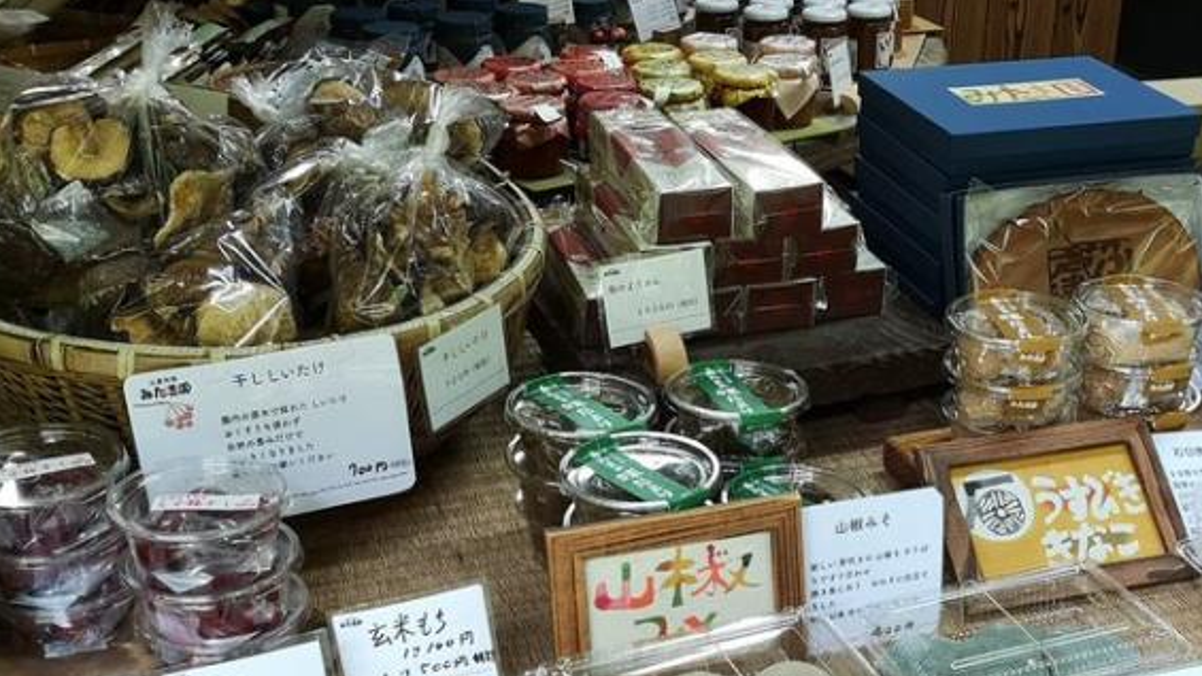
- Compute the depth of the blue gift box seen at (1024, 120) in camera coordinates.
[A] 1.49 metres
[B] 0.88 metres
- [A] 1.49 metres
